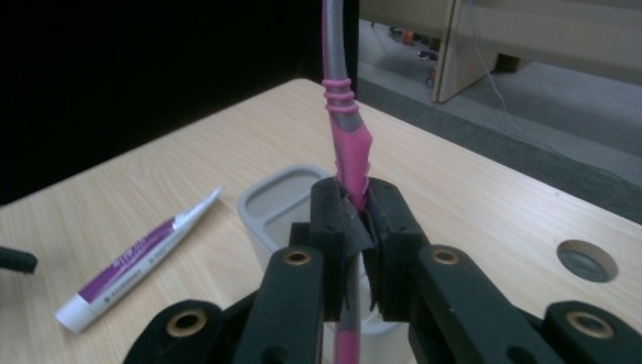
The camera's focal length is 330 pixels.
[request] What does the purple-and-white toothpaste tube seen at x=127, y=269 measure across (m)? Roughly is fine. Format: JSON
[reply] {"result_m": 0.03}
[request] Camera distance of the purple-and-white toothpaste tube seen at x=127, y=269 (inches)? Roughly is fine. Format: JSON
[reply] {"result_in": 13}
